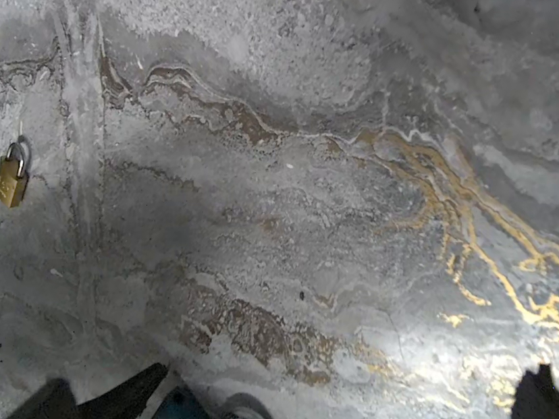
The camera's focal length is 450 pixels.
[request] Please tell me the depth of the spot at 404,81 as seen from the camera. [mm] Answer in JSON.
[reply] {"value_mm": 157}
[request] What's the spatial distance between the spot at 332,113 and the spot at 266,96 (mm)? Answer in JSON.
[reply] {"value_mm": 33}
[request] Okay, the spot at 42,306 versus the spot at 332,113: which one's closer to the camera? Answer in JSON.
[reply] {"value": "spot at 332,113"}
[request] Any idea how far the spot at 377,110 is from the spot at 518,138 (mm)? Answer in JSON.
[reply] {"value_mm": 49}
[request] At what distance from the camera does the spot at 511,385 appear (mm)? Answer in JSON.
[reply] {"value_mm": 161}
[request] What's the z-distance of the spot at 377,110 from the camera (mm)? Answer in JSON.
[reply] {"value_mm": 165}
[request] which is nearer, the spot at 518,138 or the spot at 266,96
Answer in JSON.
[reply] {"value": "spot at 518,138"}
